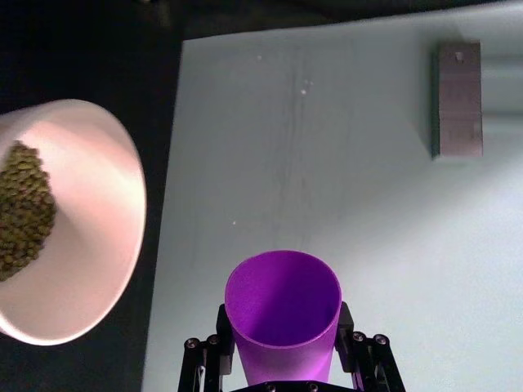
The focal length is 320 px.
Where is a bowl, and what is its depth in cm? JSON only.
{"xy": [98, 221], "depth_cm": 24.2}
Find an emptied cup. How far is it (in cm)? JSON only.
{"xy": [282, 314], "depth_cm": 16.7}
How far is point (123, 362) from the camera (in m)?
0.380
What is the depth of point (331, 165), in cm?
73.2
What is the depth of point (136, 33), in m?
0.360
